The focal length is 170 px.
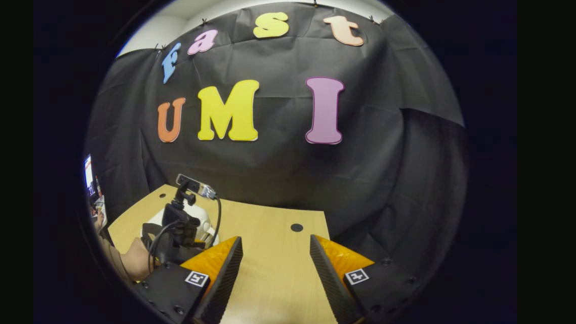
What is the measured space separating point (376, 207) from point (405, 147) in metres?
0.382

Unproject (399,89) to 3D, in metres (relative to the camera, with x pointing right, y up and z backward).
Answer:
(0.561, 0.429, -0.614)

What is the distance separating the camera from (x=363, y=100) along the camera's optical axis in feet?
2.106

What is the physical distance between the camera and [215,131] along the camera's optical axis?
2.470 ft

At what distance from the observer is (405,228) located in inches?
24.61

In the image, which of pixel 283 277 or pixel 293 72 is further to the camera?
pixel 293 72

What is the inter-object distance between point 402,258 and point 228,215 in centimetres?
95.5

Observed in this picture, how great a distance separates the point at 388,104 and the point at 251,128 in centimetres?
65.9

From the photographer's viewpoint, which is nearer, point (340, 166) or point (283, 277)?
point (283, 277)

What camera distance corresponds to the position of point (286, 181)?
77.1cm

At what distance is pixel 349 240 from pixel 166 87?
156.7 cm

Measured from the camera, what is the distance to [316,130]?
27.09 inches

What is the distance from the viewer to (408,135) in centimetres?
66.3

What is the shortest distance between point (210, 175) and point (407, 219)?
1.069 metres

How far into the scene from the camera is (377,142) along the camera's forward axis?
68.0 cm

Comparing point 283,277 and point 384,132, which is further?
point 384,132

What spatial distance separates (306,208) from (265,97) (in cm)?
63.2

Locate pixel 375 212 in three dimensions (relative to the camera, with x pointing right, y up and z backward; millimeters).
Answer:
(480, -289, -764)

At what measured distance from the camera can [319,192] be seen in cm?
76.9

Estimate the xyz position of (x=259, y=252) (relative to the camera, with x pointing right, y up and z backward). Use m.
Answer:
(-0.099, -0.370, -0.510)

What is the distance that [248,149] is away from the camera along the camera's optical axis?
0.754 m
